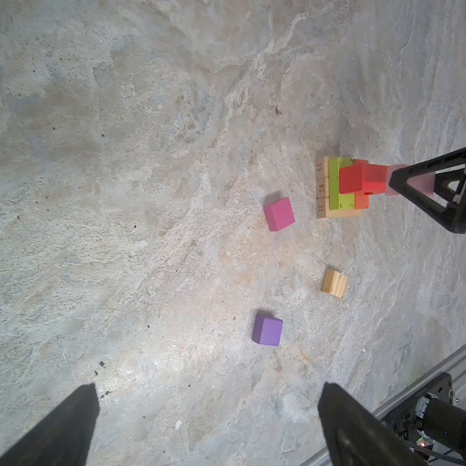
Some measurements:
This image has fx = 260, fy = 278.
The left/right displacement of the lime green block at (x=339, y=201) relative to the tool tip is 0.170m right.
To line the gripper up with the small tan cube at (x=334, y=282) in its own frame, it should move 0.174m right and 0.109m down.
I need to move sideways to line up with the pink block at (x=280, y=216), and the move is 0.087m right.
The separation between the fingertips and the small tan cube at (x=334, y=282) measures 0.310m.
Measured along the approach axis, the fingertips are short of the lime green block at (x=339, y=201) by 0.256m.
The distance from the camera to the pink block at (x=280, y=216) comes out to 0.305m.
